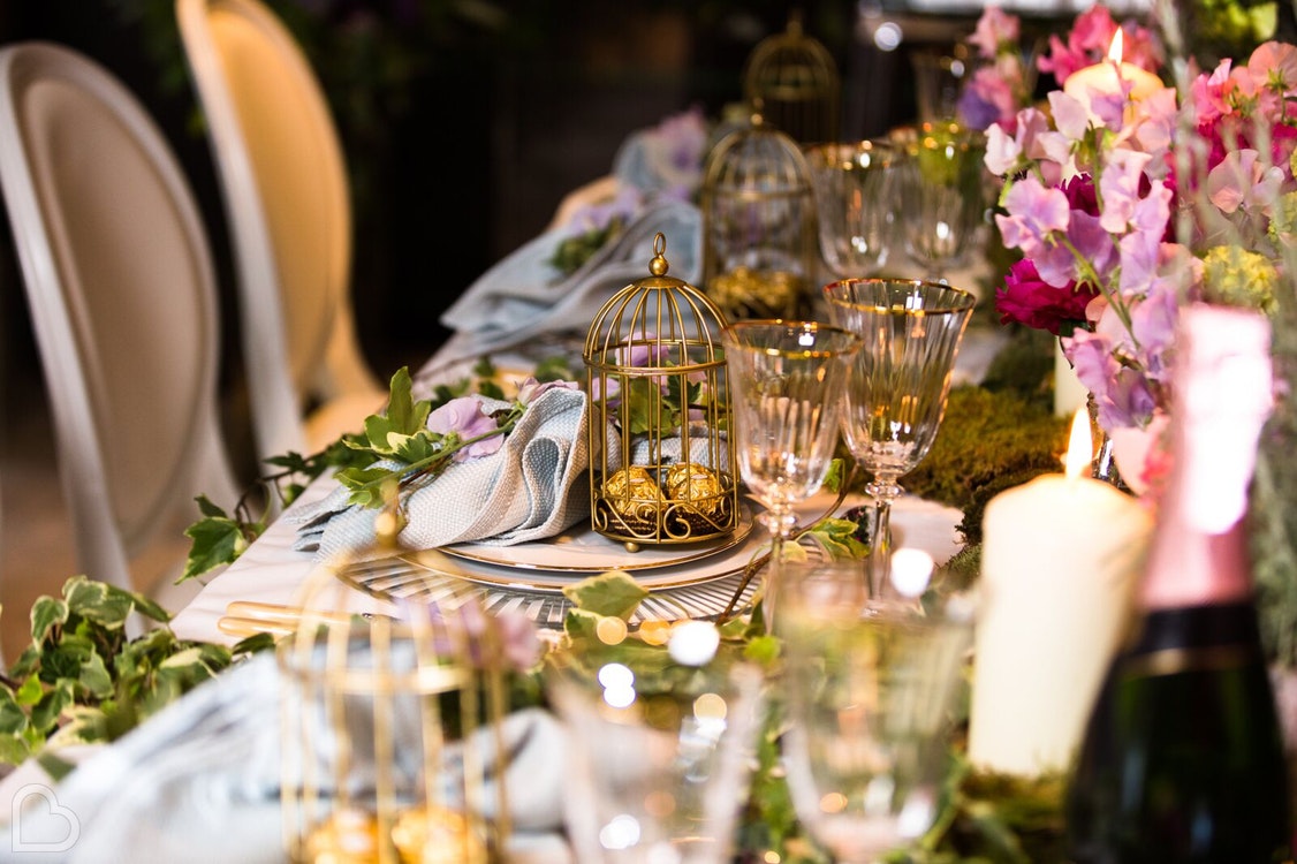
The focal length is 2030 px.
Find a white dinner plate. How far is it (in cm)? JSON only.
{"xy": [597, 553], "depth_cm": 102.6}
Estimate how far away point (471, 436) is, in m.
1.051
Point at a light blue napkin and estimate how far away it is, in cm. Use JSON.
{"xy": [479, 490], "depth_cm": 101.5}
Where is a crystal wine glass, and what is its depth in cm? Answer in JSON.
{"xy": [896, 386], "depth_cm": 100.5}
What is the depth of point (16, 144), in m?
1.392
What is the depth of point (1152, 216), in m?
0.872
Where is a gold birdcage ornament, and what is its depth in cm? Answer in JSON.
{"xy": [660, 415], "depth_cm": 105.4}
